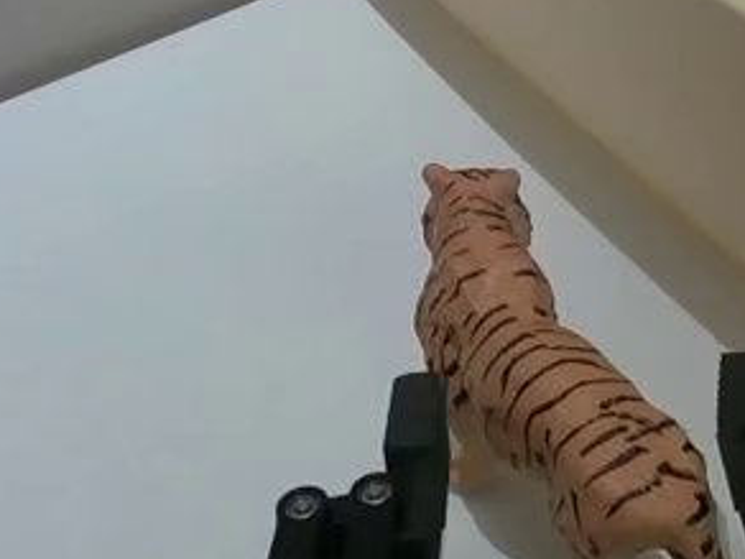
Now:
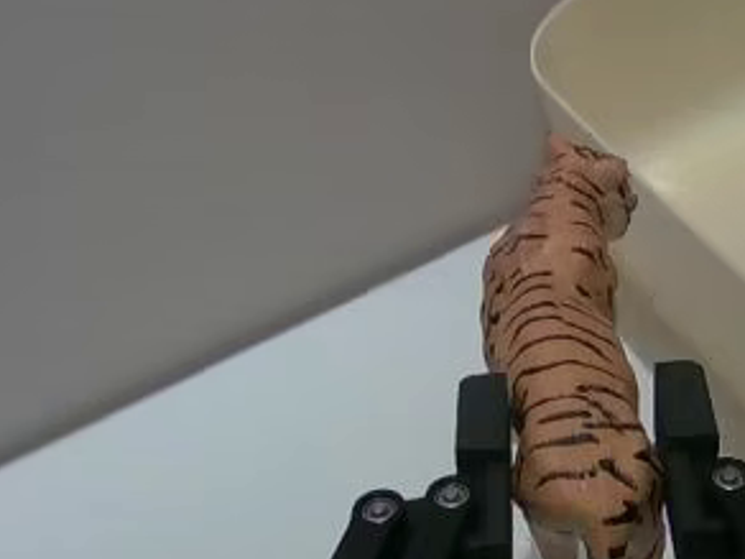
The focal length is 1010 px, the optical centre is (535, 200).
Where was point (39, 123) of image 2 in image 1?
out of view
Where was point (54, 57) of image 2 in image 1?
out of view
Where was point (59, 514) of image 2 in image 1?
out of view
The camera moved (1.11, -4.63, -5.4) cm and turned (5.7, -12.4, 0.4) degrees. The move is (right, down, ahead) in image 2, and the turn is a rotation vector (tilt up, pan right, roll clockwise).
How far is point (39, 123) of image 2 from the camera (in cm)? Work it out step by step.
Match in image 1: out of view, so can't triangulate
Depth by eye ≈ 28.4 cm
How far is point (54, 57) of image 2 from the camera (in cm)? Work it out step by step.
Match in image 1: out of view, so can't triangulate
Depth by eye ≈ 27.7 cm
